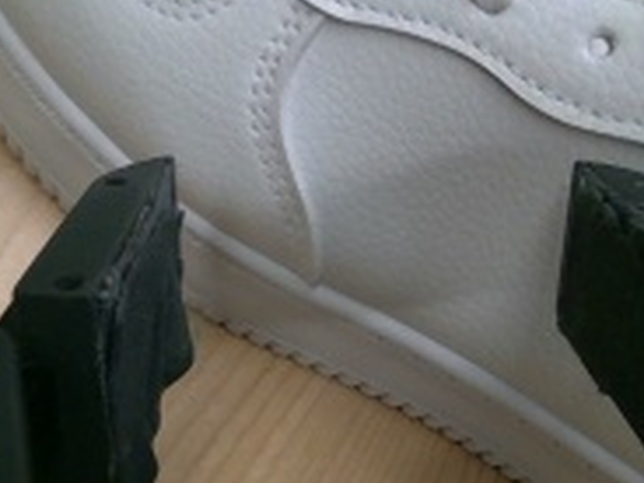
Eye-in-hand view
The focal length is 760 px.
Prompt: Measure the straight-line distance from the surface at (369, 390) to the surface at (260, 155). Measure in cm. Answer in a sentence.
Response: The real-world distance between the surface at (369, 390) and the surface at (260, 155) is approximately 6.0cm.

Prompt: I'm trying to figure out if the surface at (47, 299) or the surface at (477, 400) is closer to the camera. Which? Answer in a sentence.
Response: Between the surface at (47, 299) and the surface at (477, 400), the lens is nearest to the surface at (47, 299).

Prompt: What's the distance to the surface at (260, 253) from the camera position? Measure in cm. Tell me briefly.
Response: The surface at (260, 253) appears at a camera distance of 13.2cm.

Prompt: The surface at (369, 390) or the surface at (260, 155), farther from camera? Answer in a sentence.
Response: Given the surface at (369, 390) and the surface at (260, 155), the farther one from the lens is the surface at (369, 390).

